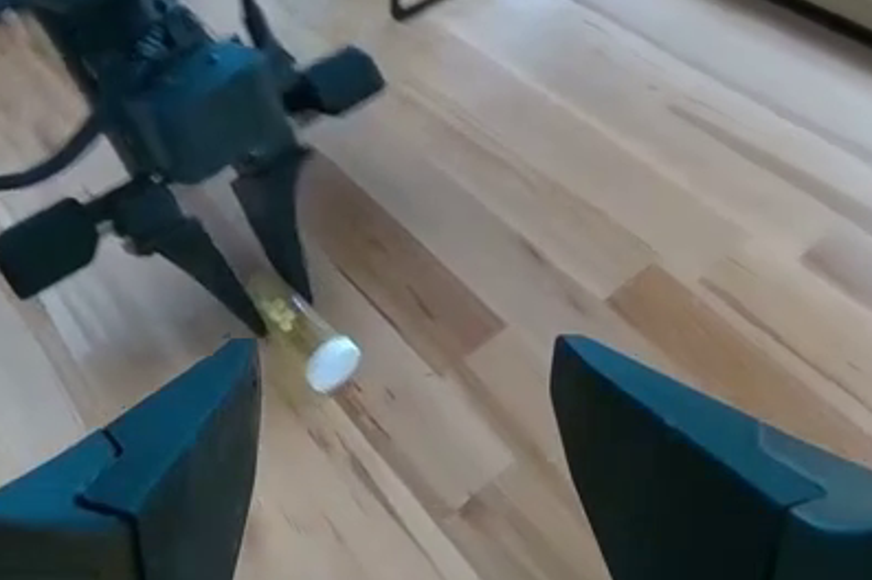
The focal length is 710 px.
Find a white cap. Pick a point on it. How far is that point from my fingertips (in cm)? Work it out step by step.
Where the fingertips would meet: at (419, 363), depth ≈ 10.9 cm
White cap: at (332, 361), depth ≈ 32.0 cm
Ahead = object depth − fingertip depth = 32.0 − 10.9 = 21.1 cm
Right of the fingertips ≈ -1.9 cm
Down from the fingertips ≈ 3.5 cm
Distance = √(ahead² + right² + down²) = √(21.1² + (-1.9)² + 3.5²) = 21.5 cm
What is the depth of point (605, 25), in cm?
48.3
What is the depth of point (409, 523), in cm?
28.8
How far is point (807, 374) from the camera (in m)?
0.32
